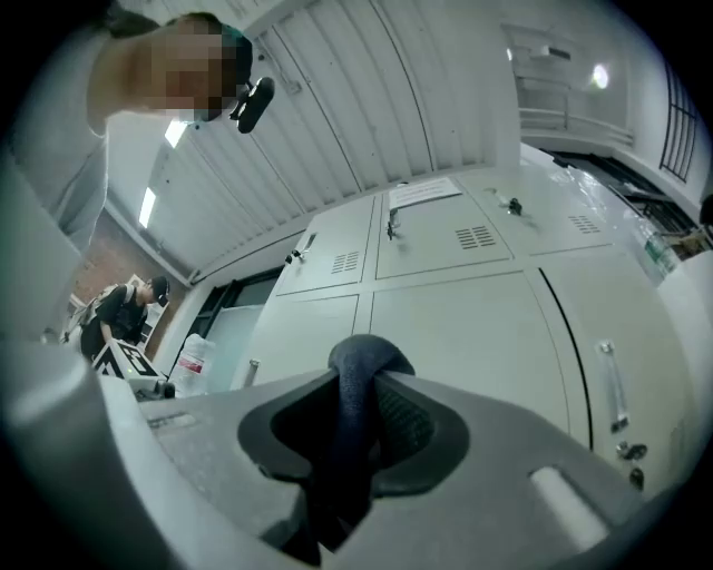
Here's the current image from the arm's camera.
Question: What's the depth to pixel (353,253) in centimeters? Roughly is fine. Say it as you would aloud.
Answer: forty-two centimetres

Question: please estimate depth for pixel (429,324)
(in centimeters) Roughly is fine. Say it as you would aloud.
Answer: twenty-three centimetres

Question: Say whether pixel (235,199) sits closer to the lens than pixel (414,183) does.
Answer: no

